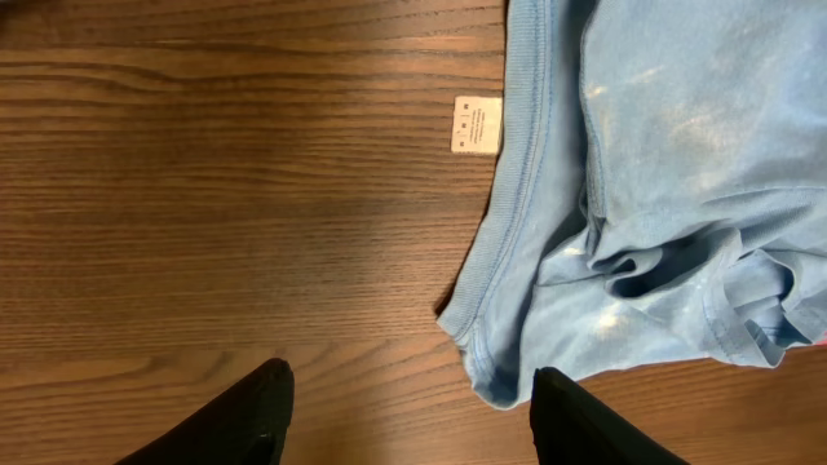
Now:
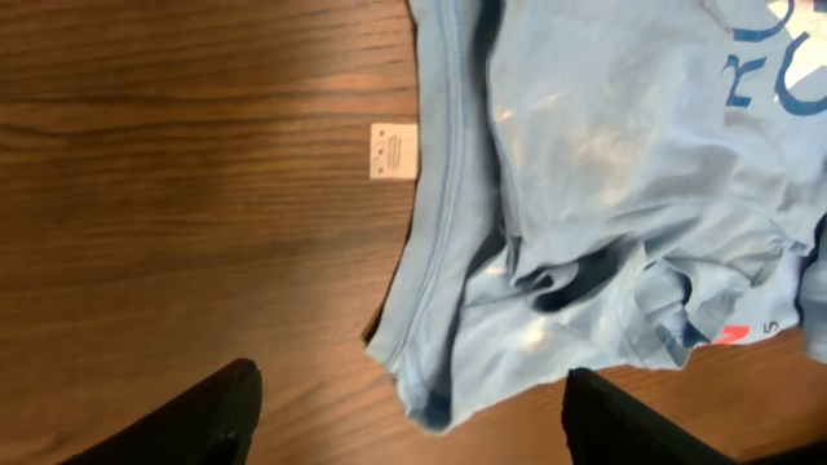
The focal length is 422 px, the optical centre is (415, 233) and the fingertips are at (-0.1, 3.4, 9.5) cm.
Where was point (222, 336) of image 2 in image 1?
[303, 285]
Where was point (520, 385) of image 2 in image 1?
[589, 369]
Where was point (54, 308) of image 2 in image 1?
[160, 242]
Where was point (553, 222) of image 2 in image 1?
[641, 205]
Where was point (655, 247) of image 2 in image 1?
[753, 236]
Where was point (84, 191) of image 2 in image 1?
[195, 135]
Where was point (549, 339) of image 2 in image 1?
[624, 325]
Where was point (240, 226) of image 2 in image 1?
[331, 180]
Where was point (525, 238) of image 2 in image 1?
[609, 219]
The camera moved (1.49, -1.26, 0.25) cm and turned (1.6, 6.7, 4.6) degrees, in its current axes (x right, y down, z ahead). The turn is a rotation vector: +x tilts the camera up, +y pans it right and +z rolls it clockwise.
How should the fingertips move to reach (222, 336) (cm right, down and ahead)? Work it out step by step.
Same point in image 1: (303, 285)
Lens distortion: small
Corrected for the turn = (303, 285) rotated by (-1.6, -6.7, -4.6) degrees = (253, 311)
Disparity in x = 253 - 222 = 31 px
Pixels from centre = 253 - 415 = -162 px
Depth = (focal length * move right - pixels from centre * move ahead) / disparity = (422 * 1.49 - (-162) * 0.25) / 31 = (628.78 - (-40.5)) / 31 = 669.28 / 31 = 21.6 cm
Right of the camera = (x - centre x) * depth / focal length = (222 - 415) * 21.6 / 422 = -9.9 cm
Down from the camera = (y - centre y) * depth / focal length = (336 - 233) * 21.6 / 422 = 5.3 cm
Offset = (right, down, depth) - fingertips = (-9.9, 5.3, 21.6) - (-0.1, 3.4, 9.5) = (-9.8, 1.9, 12.1) cm
Between the fingers? no
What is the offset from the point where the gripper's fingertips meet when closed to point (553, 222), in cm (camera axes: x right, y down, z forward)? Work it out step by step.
Same point in image 1: (641, 205)
Lens distortion: small
Corrected for the turn = (641, 205) rotated by (-1.6, -6.7, -4.6) degrees = (578, 203)
Disparity in x = 578 - 553 = 25 px
Pixels from centre = 578 - 415 = 163 px
Depth = (focal length * move right - pixels from centre * move ahead) / disparity = (422 * 1.49 - 163 * 0.25) / 25 = (628.78 - 40.75) / 25 = 588.03 / 25 = 23.5 cm
Right of the camera = (x - centre x) * depth / focal length = (553 - 415) * 23.5 / 422 = 7.7 cm
Down from the camera = (y - centre y) * depth / focal length = (222 - 233) * 23.5 / 422 = -0.6 cm
Offset = (right, down, depth) - fingertips = (7.7, -0.6, 23.5) - (-0.1, 3.4, 9.5) = (7.8, -4.0, 14.0) cm
Between the fingers? no
